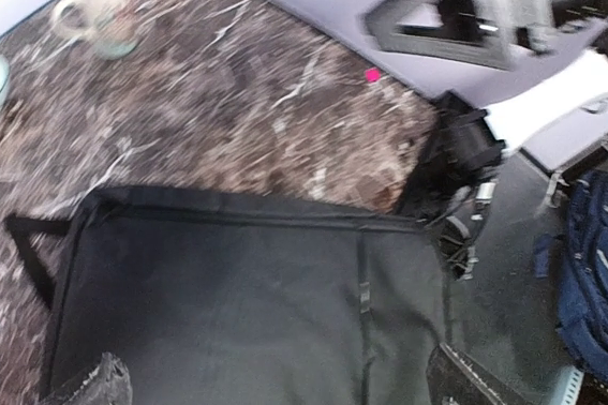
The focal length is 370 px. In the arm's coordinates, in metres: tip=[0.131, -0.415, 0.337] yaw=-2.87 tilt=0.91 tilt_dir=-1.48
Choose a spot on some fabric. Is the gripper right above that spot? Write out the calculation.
Fabric: pixel (258, 316)
Where the gripper would land: (224, 360)
Error right in the picture ≈ 0.030 m
Error up in the picture ≈ 0.039 m
Picture right, in the arm's axes = (cos(yaw), sin(yaw)) = (cos(-2.87), sin(-2.87)) = (-0.963, -0.268)
Picture up, in the arm's axes = (-sin(yaw), cos(yaw)) = (0.268, -0.963)
Move = error right × picture right + error up × picture up = 0.030 × (-0.963, -0.268) + 0.039 × (0.268, -0.963) = (-0.018, -0.046) m
Goal = tip + move = (0.131, -0.415) + (-0.018, -0.046) = (0.113, -0.461) m
Length of the move = √((-0.018)² + (-0.046)²) = 0.049 m
Lined up (within 0.02 m)? 0.049 ≥ 0.02, so no
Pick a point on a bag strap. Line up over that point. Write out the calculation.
Bag strap: pixel (20, 228)
Where the gripper would land: (224, 360)
Error right in the picture ≈ -0.260 m
Error up in the picture ≈ 0.131 m
Picture right, in the arm's axes = (cos(yaw), sin(yaw)) = (cos(-2.87), sin(-2.87)) = (-0.963, -0.268)
Picture up, in the arm's axes = (-sin(yaw), cos(yaw)) = (0.268, -0.963)
Move = error right × picture right + error up × picture up = -0.260 × (-0.963, -0.268) + 0.131 × (0.268, -0.963) = (0.285, -0.056) m
Goal = tip + move = (0.131, -0.415) + (0.285, -0.056) = (0.416, -0.471) m
Length of the move = √(0.285² + (-0.056)²) = 0.290 m
Lined up before the move (within 0.02 m)? 0.290 ≥ 0.02, so no
